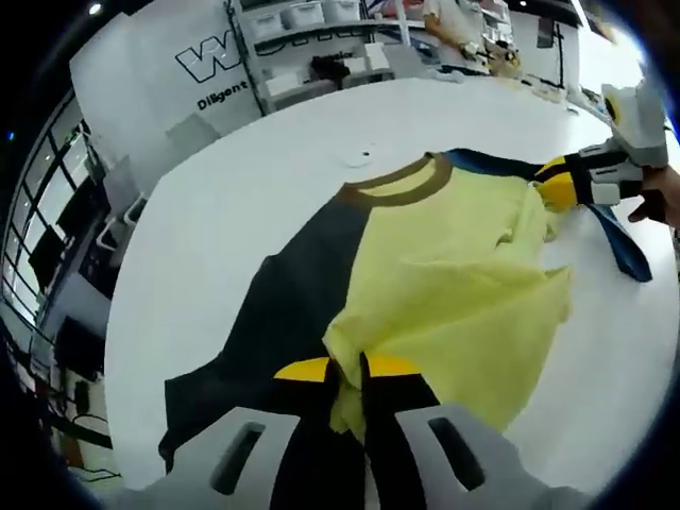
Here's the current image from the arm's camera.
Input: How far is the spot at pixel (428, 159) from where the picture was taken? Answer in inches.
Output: 10 inches
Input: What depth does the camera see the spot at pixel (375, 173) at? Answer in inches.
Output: 10 inches
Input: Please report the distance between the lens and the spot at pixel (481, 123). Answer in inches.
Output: 13 inches
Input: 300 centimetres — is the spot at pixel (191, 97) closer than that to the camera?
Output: yes
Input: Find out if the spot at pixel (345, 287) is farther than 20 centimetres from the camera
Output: no
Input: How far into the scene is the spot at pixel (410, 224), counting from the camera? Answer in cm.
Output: 19 centimetres
